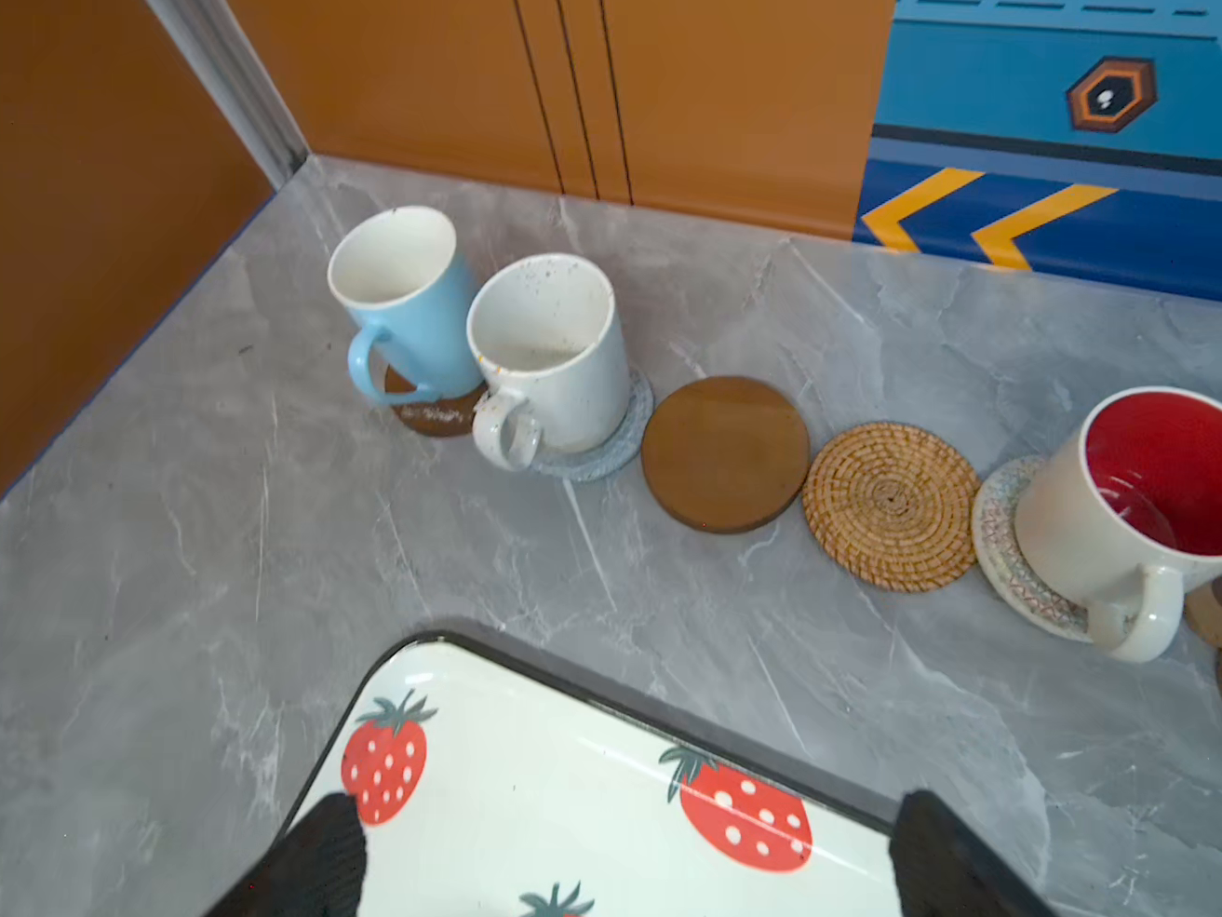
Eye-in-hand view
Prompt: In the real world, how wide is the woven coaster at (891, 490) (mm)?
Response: Around 98 mm, I'd say.

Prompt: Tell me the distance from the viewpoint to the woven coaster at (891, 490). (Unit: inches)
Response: It's roughly 15.3 in from the lens.

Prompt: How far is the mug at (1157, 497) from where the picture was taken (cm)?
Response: Around 34.1 cm.

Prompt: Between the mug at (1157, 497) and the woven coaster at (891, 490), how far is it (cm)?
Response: Around 13.5 cm, point to point.

